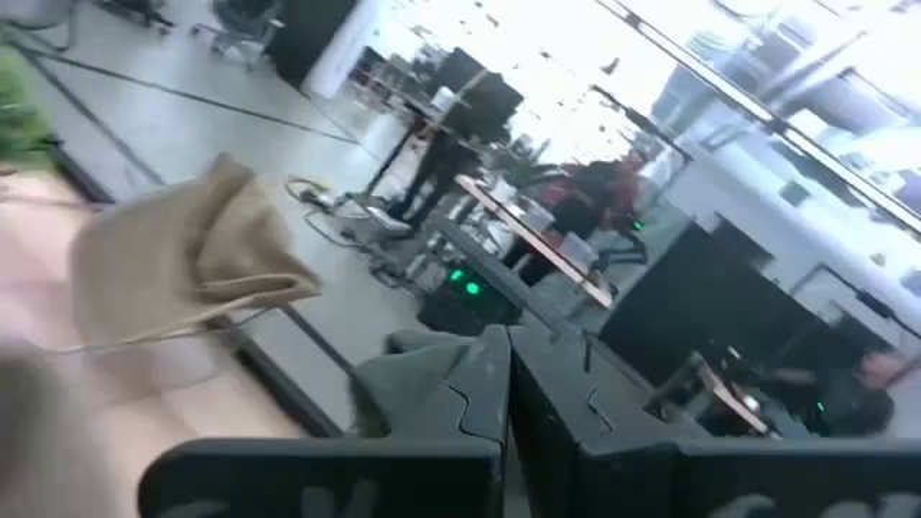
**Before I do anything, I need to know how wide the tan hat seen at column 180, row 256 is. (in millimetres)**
Approx. 189 millimetres

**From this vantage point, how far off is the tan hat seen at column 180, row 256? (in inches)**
Approx. 17.6 inches

